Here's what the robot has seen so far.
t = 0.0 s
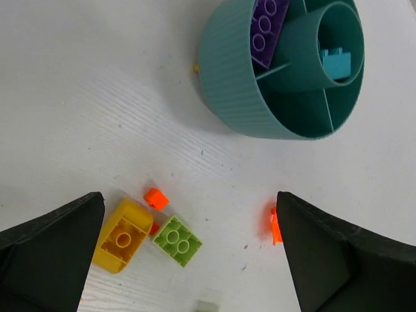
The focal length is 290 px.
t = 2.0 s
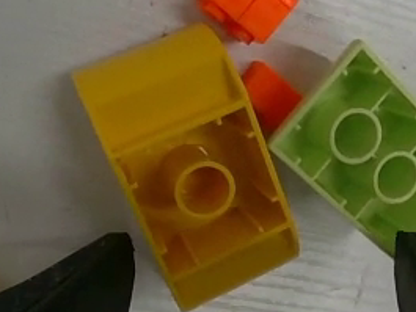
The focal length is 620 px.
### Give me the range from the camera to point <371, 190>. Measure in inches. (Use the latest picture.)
approximately 5.6 inches

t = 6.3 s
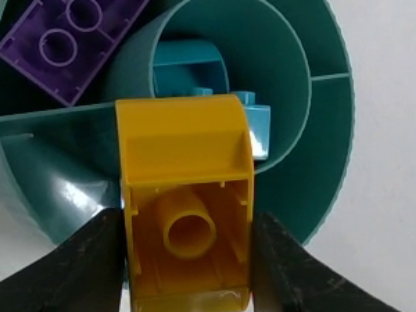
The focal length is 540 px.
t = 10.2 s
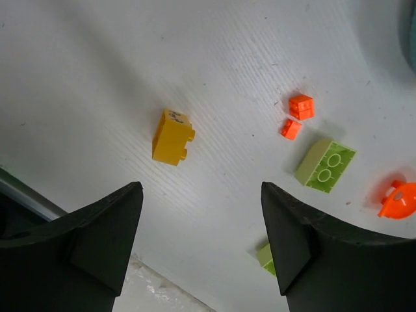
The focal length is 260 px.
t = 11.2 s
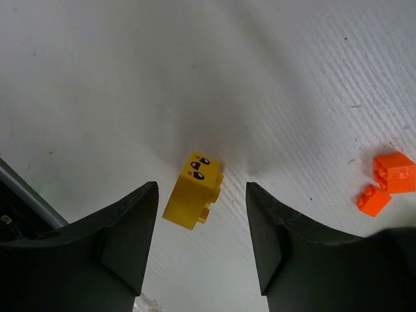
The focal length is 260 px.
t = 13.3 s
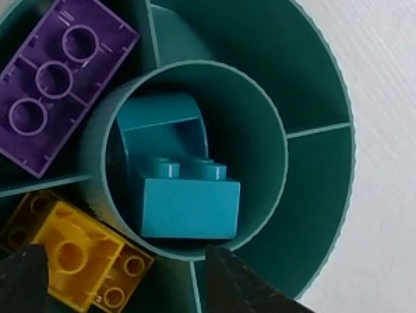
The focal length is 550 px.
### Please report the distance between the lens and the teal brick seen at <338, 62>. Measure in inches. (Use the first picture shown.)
approximately 9.3 inches

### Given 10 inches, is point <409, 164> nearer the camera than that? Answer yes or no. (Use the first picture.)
no

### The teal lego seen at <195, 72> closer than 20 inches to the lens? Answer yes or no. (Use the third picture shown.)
yes

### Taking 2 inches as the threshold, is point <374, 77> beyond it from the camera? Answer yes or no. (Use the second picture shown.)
yes

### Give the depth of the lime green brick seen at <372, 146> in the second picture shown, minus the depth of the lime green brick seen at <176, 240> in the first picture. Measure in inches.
-5.2 inches

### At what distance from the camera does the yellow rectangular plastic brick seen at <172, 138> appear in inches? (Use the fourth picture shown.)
approximately 7.1 inches

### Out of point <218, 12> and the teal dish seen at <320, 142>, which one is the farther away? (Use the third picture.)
the teal dish seen at <320, 142>

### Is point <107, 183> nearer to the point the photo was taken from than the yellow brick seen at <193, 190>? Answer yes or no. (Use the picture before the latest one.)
no

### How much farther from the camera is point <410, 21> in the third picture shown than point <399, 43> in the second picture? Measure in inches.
9.3 inches

